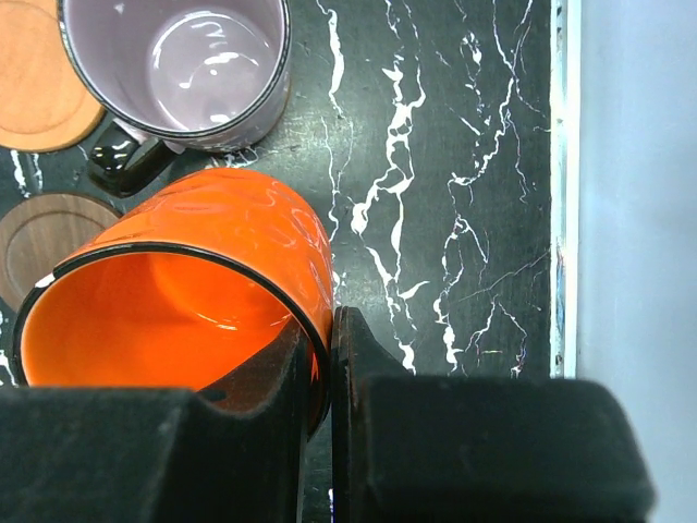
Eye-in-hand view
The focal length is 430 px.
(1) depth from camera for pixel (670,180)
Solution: Approximately 26 cm
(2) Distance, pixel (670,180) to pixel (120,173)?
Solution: Approximately 31 cm
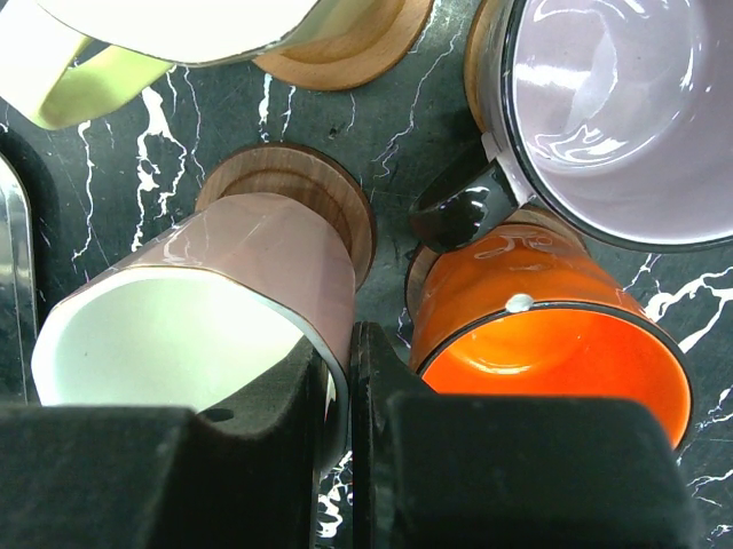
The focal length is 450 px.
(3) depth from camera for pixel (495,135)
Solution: Approximately 13 cm
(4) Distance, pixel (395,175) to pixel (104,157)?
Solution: Approximately 14 cm
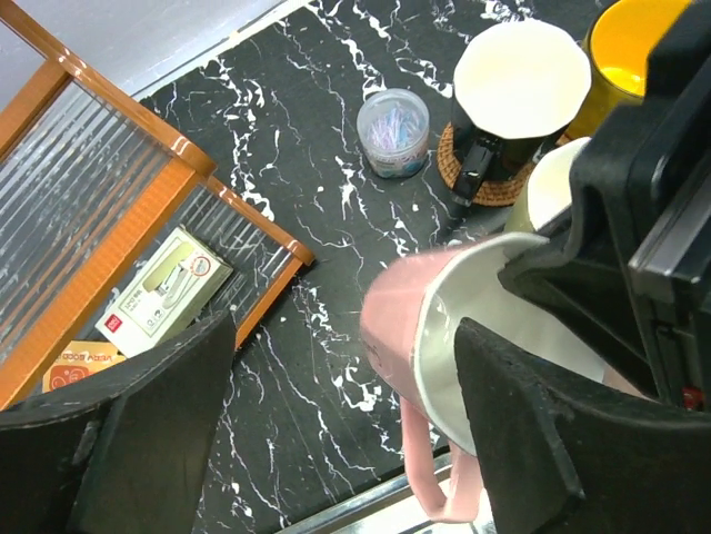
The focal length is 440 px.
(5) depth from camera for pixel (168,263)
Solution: Approximately 37 cm
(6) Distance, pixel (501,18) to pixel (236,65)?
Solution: Approximately 27 cm
